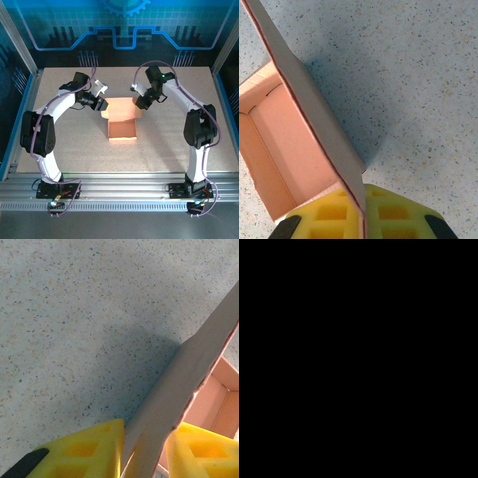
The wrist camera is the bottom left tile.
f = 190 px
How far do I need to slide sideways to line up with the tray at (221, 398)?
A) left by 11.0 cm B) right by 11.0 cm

B)

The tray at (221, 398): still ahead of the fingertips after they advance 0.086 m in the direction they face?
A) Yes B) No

A)

